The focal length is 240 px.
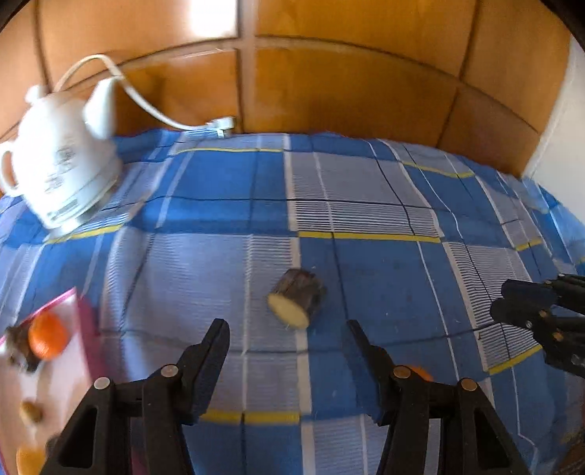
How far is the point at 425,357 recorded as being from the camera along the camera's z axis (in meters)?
0.157

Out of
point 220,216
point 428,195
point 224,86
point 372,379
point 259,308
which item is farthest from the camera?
point 224,86

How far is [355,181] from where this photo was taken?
0.290 meters

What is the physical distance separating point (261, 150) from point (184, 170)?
0.110 metres

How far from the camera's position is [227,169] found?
284 mm

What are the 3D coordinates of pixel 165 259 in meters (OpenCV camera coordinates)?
(-0.111, 0.017, 0.191)

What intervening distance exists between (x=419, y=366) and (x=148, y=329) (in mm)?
208

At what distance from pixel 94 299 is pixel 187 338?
0.349 feet

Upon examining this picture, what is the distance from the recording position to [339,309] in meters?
0.182

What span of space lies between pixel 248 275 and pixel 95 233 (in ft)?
0.616

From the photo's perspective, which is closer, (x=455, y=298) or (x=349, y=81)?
(x=455, y=298)

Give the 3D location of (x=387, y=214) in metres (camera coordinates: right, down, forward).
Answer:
(0.107, -0.028, 0.257)

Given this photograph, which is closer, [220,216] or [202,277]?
[202,277]

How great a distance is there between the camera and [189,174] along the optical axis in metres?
0.271

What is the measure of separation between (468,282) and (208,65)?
1.469 ft

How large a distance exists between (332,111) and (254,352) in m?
0.377

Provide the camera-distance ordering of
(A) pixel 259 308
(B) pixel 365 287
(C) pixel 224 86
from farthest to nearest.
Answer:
(C) pixel 224 86 → (B) pixel 365 287 → (A) pixel 259 308

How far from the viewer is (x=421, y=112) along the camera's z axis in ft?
1.194

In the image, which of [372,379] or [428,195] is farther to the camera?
[428,195]

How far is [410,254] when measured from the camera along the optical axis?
0.224 m

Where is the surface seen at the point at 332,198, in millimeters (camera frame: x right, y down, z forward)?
(44, -43, 265)

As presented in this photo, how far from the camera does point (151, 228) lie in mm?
212

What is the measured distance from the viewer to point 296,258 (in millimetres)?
210
